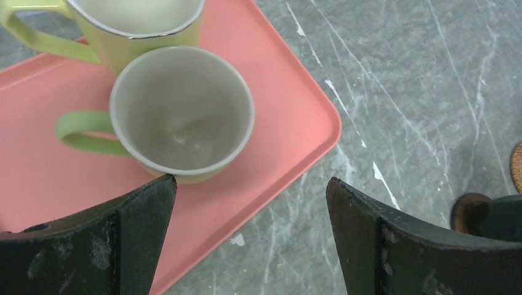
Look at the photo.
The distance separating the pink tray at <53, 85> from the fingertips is 20.5 cm.
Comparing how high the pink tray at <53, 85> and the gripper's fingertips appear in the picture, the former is higher.
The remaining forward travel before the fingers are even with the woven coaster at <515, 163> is 14.4 cm.
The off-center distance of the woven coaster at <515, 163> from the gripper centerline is 36.8 cm right.
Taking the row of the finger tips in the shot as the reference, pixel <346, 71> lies above it.
